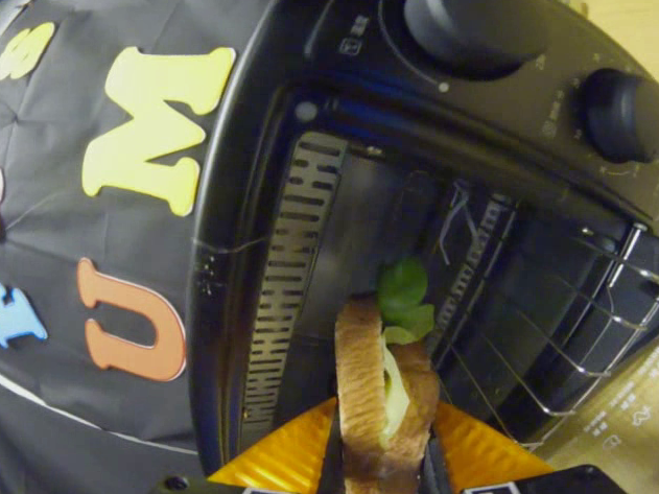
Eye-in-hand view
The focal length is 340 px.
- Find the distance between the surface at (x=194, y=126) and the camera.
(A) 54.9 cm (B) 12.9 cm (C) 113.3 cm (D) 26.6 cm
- (A) 54.9 cm
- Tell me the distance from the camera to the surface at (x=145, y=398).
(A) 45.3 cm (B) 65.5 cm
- (B) 65.5 cm
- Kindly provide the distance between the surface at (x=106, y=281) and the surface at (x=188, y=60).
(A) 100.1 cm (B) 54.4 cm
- (B) 54.4 cm
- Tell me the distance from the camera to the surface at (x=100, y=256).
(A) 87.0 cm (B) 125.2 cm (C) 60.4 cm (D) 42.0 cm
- (C) 60.4 cm
